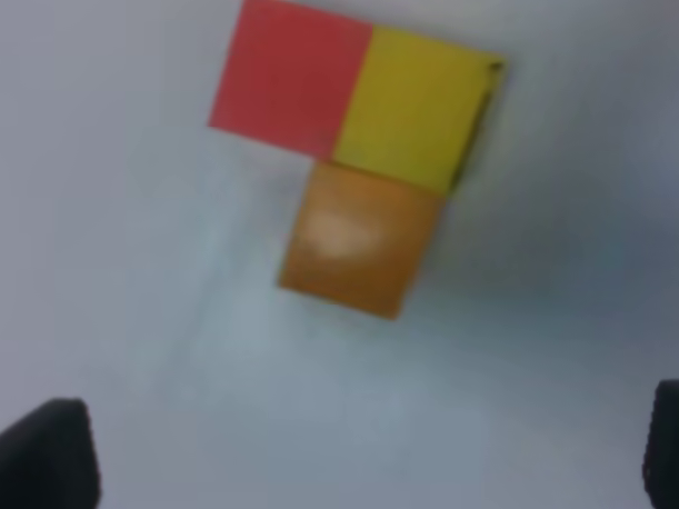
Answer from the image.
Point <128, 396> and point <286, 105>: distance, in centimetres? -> 13.0 centimetres
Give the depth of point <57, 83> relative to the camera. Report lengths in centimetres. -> 25.0 centimetres
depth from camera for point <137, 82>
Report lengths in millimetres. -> 246 millimetres
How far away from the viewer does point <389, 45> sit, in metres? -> 0.196 metres
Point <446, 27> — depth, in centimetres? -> 23.1 centimetres
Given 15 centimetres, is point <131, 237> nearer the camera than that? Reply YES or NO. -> NO
